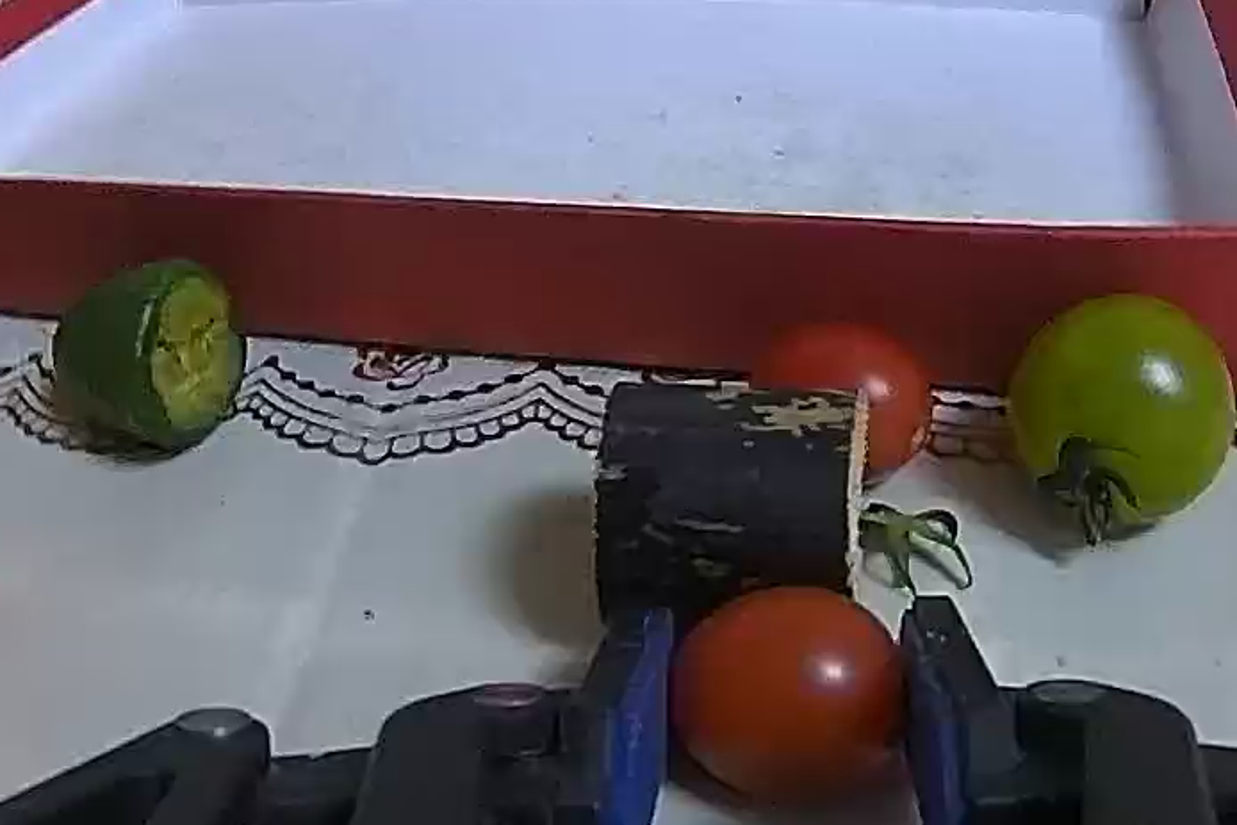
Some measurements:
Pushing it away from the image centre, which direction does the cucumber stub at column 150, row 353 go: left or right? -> Left
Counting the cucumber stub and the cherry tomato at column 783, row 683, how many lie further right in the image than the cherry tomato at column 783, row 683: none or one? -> None
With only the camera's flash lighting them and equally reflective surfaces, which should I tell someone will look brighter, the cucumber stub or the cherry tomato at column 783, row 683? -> The cherry tomato
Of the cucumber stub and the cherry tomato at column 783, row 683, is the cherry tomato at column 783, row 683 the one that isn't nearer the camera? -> No
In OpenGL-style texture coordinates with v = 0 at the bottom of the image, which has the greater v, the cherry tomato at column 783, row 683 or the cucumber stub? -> The cucumber stub
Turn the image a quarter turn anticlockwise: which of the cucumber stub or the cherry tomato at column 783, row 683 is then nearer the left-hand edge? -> The cucumber stub
